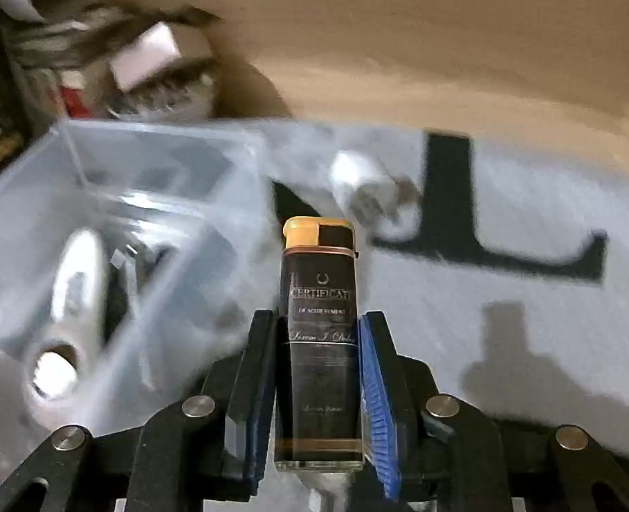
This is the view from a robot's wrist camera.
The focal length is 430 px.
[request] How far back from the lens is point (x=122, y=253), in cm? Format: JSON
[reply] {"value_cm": 24.9}
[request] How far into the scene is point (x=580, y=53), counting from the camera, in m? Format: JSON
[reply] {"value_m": 0.296}
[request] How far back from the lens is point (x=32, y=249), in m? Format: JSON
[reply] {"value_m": 0.255}
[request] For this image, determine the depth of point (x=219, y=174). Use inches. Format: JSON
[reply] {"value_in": 10.1}
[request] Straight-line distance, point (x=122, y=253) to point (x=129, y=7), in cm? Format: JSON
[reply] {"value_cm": 28.7}
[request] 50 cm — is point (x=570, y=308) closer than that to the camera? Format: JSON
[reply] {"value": true}
